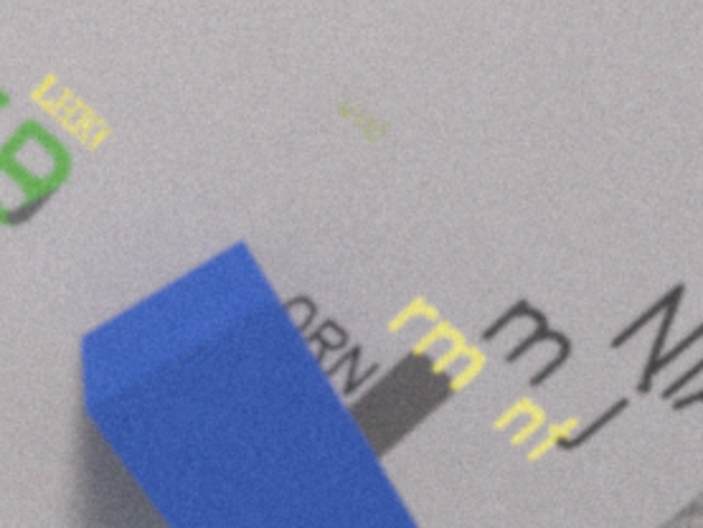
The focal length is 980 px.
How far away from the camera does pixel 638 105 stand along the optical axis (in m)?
0.122

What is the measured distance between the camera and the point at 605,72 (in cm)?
12.0

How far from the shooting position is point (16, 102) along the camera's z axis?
10.2 cm

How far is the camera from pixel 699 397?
0.138 meters

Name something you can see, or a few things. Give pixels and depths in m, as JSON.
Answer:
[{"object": "block", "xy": [239, 435], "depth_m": 0.102}, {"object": "book", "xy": [158, 34], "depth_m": 0.104}]

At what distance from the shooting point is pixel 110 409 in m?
0.097

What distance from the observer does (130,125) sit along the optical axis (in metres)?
0.106

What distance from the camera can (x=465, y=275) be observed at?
0.124 m
